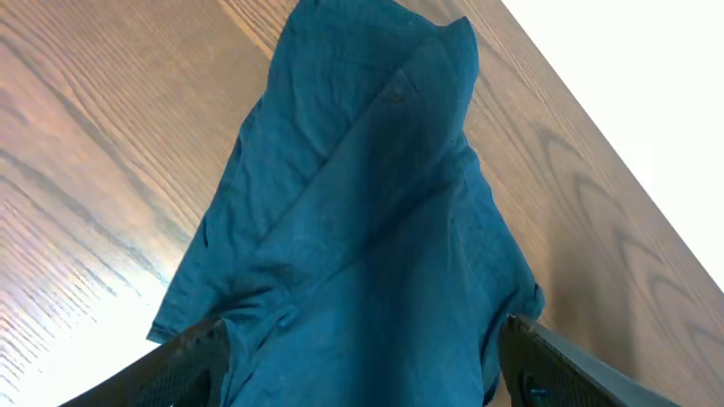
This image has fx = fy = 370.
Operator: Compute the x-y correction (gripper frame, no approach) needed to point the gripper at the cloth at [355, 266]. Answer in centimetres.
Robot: 0.9 to the left; 14.8 down
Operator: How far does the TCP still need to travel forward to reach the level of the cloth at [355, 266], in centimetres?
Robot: 23.6
